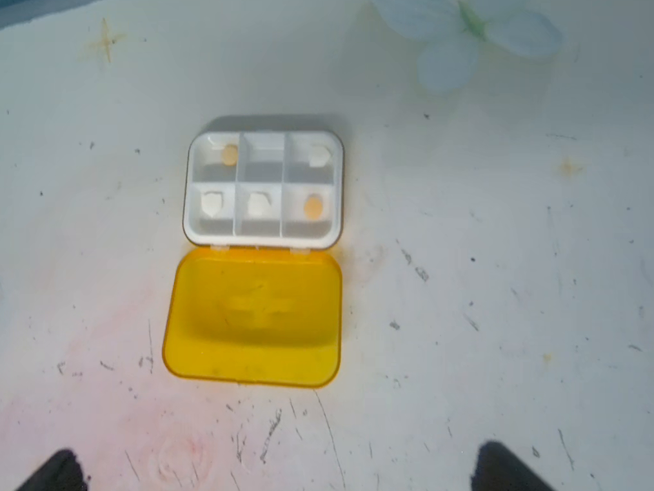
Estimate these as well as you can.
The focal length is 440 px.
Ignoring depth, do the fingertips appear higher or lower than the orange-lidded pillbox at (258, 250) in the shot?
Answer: lower
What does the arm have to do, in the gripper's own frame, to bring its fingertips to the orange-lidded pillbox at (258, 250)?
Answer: 0.007 metres left, 0.051 metres down and 0.169 metres forward
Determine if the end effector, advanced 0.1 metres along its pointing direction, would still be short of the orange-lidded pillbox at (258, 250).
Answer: yes
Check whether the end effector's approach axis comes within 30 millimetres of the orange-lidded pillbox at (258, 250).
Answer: no
